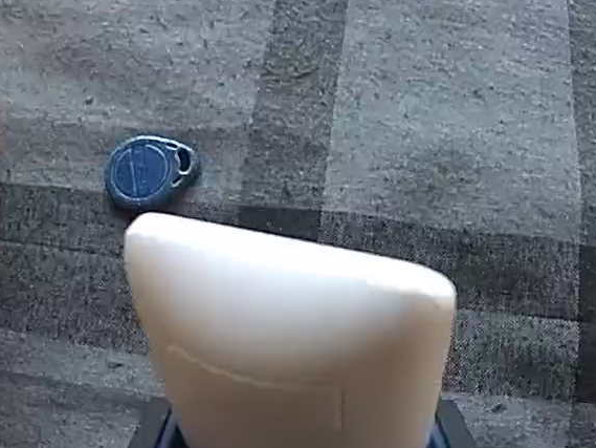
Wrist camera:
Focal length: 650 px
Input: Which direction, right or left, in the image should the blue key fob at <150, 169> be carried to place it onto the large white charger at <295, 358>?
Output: Right
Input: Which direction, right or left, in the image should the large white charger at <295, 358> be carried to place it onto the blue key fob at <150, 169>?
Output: Left
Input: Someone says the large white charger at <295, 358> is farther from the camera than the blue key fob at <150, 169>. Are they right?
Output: No
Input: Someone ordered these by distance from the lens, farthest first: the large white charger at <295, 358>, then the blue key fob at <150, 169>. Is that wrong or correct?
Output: Wrong
